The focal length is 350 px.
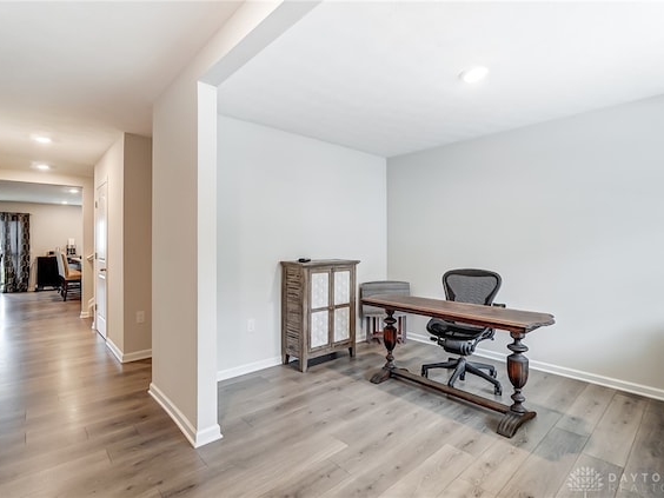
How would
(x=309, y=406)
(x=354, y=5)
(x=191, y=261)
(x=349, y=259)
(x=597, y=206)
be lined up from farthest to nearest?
(x=349, y=259) → (x=597, y=206) → (x=309, y=406) → (x=191, y=261) → (x=354, y=5)

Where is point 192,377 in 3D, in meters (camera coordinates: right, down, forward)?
(-0.87, 0.80, 2.13)

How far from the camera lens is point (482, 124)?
3.43 metres

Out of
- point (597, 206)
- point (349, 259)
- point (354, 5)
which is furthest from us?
point (349, 259)

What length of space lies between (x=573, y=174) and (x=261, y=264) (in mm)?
3013

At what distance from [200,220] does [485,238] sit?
3.02 metres

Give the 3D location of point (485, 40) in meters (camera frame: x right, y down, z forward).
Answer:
(0.88, -1.19, 2.02)

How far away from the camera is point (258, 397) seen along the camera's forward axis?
9.00 feet

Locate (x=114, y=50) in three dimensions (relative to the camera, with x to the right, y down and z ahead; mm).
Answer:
(-1277, -1168, 2005)

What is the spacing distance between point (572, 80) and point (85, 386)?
4473mm

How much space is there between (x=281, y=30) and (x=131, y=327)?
3.24 meters

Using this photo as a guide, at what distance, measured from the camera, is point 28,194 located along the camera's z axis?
747cm

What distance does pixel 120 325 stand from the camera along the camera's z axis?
11.8 feet

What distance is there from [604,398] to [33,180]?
24.3ft

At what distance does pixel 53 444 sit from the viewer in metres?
2.02

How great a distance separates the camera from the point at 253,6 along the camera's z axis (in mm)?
1572

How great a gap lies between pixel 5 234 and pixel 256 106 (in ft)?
30.5

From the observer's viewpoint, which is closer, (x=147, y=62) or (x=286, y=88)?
(x=147, y=62)

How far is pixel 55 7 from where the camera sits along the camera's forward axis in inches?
64.6

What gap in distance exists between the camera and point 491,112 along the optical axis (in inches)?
123

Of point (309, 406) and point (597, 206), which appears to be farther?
point (597, 206)

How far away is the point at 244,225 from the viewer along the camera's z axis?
3.30 metres

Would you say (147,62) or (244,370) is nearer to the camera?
(147,62)
